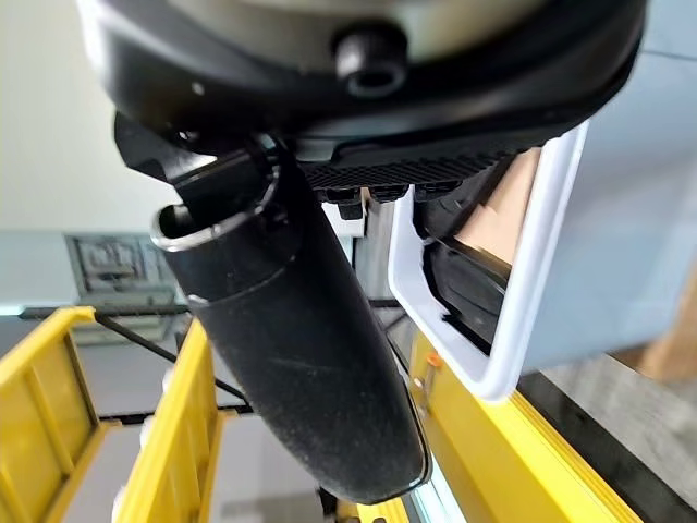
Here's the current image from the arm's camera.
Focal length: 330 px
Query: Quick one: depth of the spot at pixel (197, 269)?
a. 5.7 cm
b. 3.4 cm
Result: a
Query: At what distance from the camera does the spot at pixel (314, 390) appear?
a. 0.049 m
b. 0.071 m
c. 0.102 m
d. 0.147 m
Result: b
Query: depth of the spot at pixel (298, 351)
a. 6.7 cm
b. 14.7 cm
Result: a
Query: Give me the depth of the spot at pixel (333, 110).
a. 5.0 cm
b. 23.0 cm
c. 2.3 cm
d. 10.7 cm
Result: a
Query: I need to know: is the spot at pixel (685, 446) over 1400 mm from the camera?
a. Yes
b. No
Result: b
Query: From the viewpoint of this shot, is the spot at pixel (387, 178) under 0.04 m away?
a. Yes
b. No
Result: b
